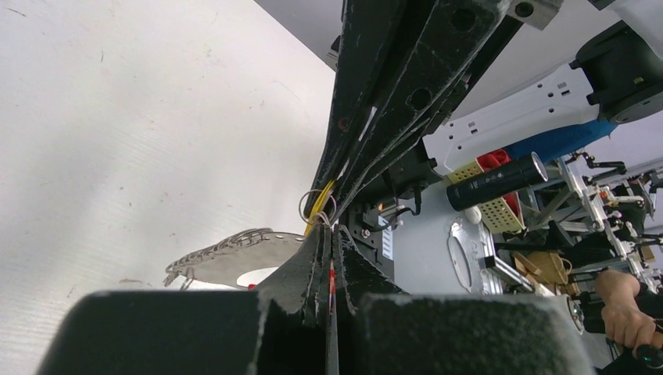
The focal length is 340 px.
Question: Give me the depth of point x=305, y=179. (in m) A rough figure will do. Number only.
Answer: 0.50

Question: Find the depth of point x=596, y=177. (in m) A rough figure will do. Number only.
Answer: 2.86

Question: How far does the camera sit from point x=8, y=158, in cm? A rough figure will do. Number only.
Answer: 26

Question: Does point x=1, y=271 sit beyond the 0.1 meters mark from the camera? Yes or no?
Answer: Yes.

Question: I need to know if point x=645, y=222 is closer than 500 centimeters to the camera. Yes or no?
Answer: Yes.

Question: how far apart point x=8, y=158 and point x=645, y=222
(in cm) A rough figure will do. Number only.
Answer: 444

